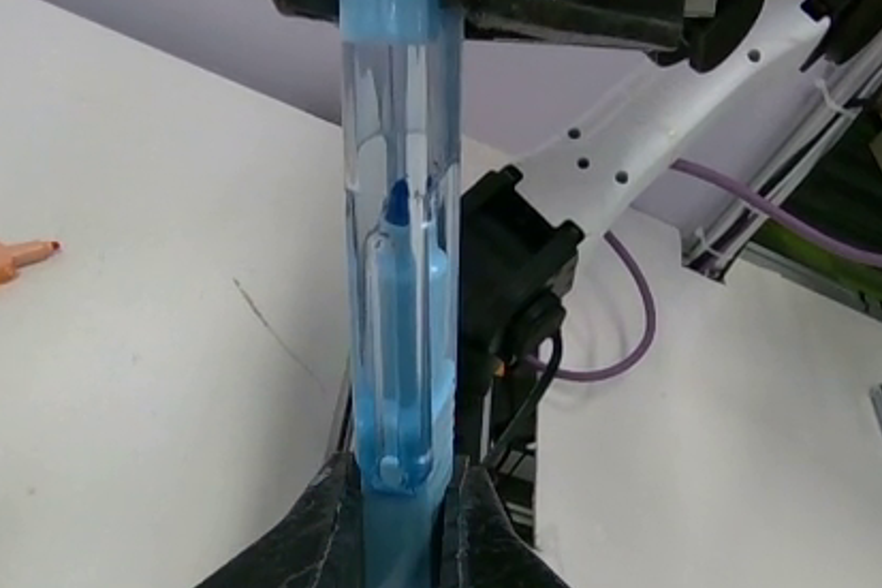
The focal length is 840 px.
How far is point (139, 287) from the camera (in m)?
0.506
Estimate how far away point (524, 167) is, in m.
0.449
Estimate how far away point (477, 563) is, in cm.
9.5
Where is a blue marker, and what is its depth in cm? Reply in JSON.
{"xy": [402, 41], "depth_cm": 8.5}
